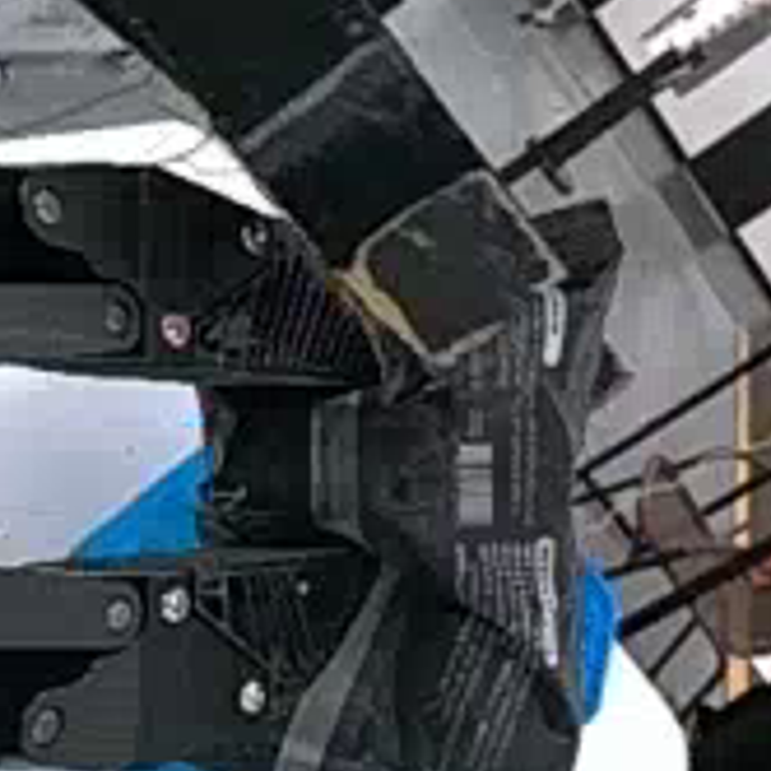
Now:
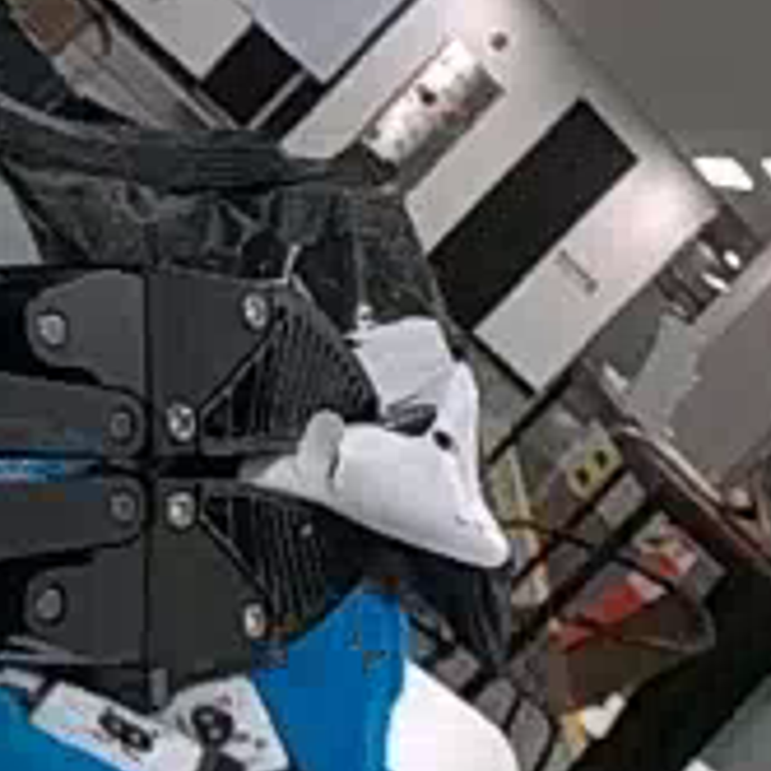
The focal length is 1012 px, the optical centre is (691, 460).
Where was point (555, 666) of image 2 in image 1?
[739, 606]
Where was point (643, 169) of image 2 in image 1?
out of view
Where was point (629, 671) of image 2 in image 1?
out of view
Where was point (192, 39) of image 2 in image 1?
out of view
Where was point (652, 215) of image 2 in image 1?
out of view
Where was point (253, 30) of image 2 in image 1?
out of view
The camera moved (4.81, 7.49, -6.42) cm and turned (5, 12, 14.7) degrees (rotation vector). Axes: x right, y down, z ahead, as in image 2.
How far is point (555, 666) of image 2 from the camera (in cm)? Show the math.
Match in image 1: (739, 606)
Lens distortion: small
Corrected for the turn = (739, 606) rotated by (-5, -12, -14.7) degrees = (575, 708)
Disparity in y = 708 − 666 = 42 px
Pixels from centre = 708 − 460 = 248 px
Depth = (focal length × move down − pixels from centre × move ahead) / disparity = (1012 × 7.49 − 248 × (-6.42)) / 42 = (7579.88 − (-1592.16)) / 42 = 9172.04 / 42 = 218.4 cm
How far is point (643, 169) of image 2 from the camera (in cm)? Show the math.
Match in image 1: out of view, so can't triangulate
Depth ≈ 710.6 cm
